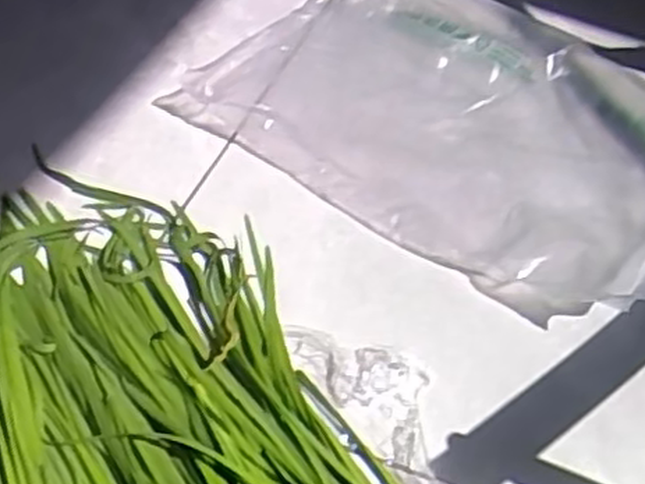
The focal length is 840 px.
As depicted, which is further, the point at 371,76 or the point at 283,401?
the point at 371,76

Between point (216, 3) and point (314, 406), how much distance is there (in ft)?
1.234

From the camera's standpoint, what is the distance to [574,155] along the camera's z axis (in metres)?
0.557

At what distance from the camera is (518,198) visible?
530mm

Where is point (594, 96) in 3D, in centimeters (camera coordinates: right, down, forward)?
(19.7, -10.5, 59.6)

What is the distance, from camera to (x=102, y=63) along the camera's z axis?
2.099ft

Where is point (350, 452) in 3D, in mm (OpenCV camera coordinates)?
(14, 104, 418)

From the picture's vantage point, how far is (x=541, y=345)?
462 millimetres

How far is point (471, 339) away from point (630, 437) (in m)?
0.096

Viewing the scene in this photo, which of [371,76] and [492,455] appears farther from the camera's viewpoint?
[371,76]

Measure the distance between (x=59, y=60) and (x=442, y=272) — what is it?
36.1 centimetres

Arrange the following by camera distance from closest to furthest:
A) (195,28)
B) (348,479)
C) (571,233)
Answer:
(348,479)
(571,233)
(195,28)

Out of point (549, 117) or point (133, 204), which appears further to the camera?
point (549, 117)

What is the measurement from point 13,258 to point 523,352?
0.974ft

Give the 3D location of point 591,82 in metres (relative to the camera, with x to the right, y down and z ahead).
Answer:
(0.196, -0.116, 0.598)

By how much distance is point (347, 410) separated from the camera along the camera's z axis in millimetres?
435

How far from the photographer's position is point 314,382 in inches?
17.56

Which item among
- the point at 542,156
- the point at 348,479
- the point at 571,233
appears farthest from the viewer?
the point at 542,156

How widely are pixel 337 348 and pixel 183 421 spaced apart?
0.307 feet

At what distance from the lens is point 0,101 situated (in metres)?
0.646

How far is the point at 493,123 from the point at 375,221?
12.5cm

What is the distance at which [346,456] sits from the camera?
41.2 centimetres

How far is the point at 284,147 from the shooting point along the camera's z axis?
54.6 cm
